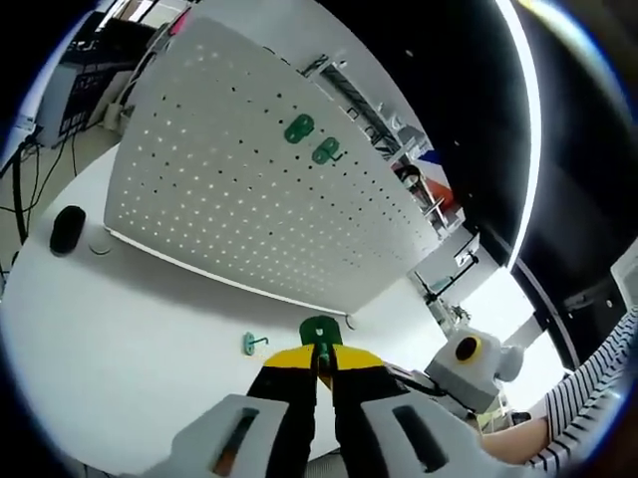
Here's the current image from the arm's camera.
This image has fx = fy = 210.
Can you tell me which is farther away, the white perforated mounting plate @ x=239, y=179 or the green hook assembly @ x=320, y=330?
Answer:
The white perforated mounting plate.
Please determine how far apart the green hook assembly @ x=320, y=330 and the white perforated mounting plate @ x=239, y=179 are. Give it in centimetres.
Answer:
24.0 centimetres.
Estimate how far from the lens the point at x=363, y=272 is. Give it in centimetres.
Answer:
51.7 centimetres.
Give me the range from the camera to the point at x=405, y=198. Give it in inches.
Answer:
15.2 inches.
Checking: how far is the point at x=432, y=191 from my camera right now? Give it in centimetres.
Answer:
397.9 centimetres.
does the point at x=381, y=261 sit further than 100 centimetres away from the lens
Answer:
No.
